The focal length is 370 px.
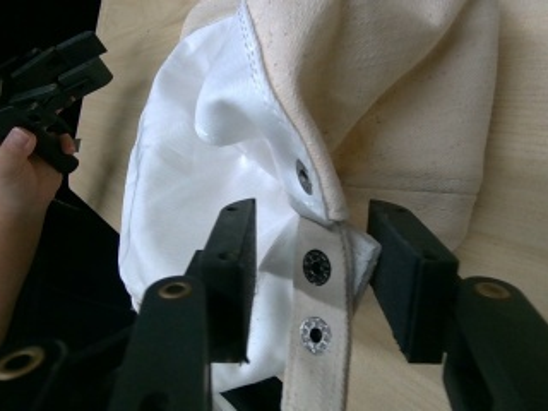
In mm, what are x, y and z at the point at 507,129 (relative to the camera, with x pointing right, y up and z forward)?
(83, 27, 130)

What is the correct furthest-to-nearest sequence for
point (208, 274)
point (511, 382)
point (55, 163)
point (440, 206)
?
point (55, 163)
point (440, 206)
point (208, 274)
point (511, 382)

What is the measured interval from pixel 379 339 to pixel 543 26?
137mm

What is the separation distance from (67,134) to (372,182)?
37.3 centimetres

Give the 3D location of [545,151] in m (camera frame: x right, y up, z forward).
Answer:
(0.093, 0.019, 0.126)

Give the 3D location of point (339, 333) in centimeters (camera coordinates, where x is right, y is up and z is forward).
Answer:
(1.4, -2.6, 7.7)

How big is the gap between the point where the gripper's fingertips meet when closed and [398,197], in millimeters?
35

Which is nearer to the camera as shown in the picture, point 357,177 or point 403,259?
point 403,259

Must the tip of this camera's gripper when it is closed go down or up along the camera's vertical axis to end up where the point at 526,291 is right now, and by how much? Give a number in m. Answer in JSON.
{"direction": "down", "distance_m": 0.023}

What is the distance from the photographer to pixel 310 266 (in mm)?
84

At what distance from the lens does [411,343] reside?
0.243ft

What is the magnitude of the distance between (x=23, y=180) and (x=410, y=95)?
1.251 ft

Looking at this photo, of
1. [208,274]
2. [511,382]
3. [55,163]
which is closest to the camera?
[511,382]

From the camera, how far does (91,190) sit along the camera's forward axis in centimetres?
48.8

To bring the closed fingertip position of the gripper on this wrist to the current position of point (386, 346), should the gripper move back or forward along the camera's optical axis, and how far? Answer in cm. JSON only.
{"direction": "forward", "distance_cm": 4.9}

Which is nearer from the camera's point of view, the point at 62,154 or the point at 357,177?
the point at 357,177

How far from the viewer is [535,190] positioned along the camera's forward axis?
12.7 cm

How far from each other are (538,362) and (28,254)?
0.491 metres

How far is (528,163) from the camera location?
0.129 metres

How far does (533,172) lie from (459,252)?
0.037 m

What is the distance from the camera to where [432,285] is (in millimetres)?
70

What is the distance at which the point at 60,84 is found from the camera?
0.330 m

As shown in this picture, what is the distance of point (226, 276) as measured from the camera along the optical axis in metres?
0.073

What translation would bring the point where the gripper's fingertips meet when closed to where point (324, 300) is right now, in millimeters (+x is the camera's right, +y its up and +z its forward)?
(0, -14, -32)

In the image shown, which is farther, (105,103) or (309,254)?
(105,103)

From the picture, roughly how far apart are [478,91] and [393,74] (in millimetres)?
38

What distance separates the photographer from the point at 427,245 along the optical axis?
2.95 inches
